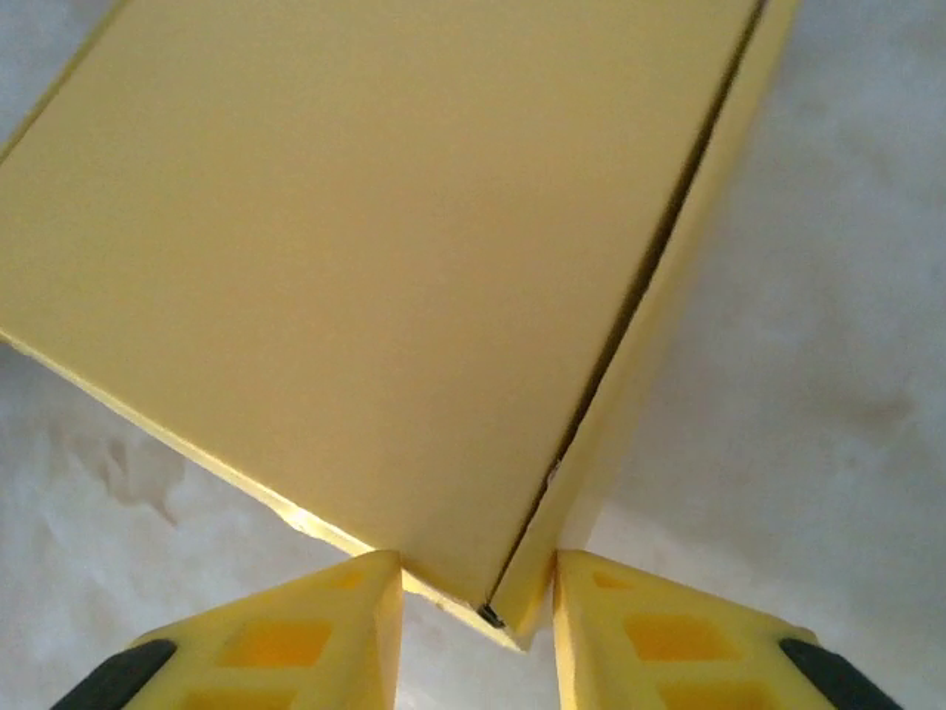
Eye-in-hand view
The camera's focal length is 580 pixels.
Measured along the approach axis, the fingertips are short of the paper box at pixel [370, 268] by 46 millimeters.
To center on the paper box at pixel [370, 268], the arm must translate left.
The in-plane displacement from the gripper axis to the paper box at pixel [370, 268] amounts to 21 millimeters to the left and 38 millimeters up.
